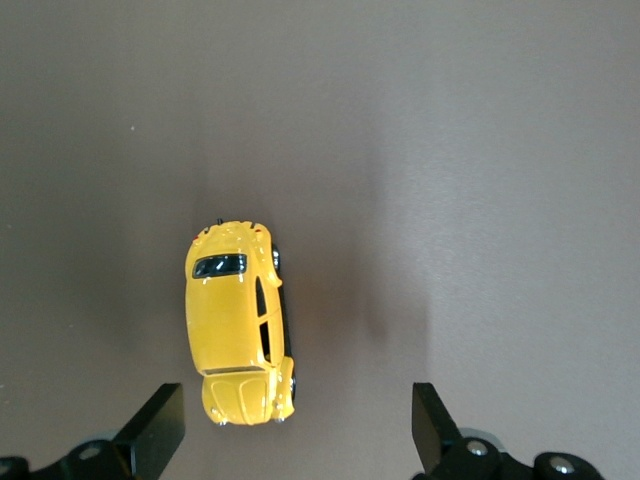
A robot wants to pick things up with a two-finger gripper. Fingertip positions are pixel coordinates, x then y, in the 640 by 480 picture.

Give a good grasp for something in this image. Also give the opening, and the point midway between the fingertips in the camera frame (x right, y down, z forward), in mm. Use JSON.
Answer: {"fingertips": [[181, 330], [313, 306]], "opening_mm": 73, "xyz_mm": [-41, 39, 204]}

